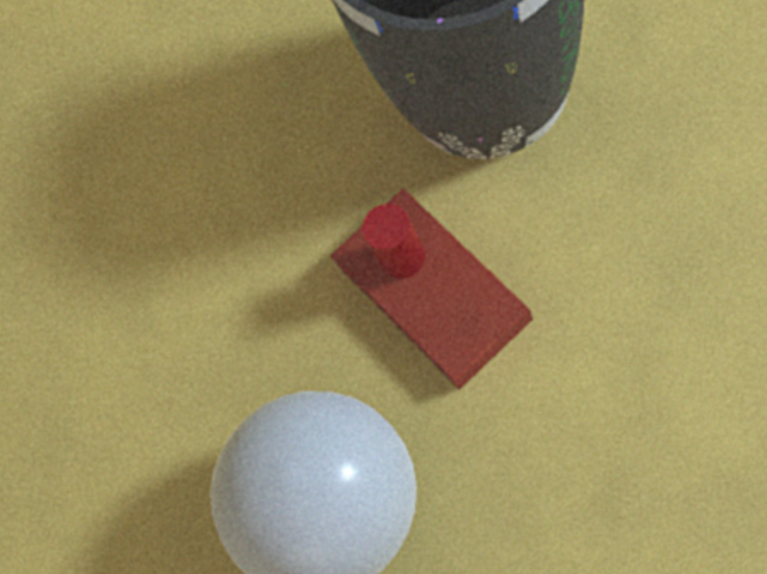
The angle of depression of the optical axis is 68 degrees.
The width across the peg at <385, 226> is 17 millimetres.
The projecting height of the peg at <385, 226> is 31 millimetres.
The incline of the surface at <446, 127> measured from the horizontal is 83 degrees.
